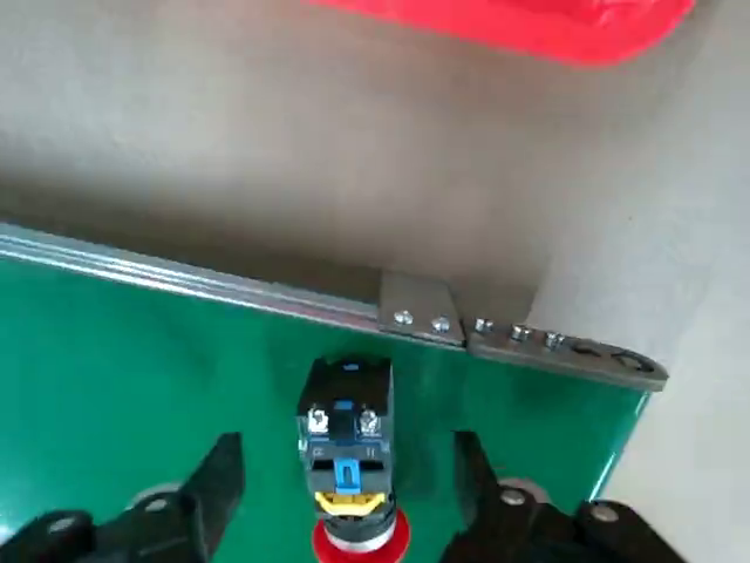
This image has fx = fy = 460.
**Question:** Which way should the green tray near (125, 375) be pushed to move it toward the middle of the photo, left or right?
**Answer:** right

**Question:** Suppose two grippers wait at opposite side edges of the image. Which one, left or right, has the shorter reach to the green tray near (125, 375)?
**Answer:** left

